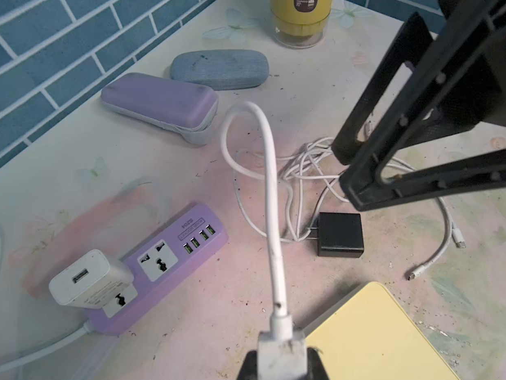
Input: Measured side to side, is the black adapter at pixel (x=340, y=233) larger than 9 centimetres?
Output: no
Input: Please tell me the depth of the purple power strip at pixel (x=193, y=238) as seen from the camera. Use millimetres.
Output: 311 millimetres
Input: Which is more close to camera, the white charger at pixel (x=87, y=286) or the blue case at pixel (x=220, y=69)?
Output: the white charger
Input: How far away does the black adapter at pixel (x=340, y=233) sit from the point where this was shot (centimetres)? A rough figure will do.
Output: 32 centimetres
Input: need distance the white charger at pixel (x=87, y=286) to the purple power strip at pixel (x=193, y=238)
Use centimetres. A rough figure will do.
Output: 11 centimetres
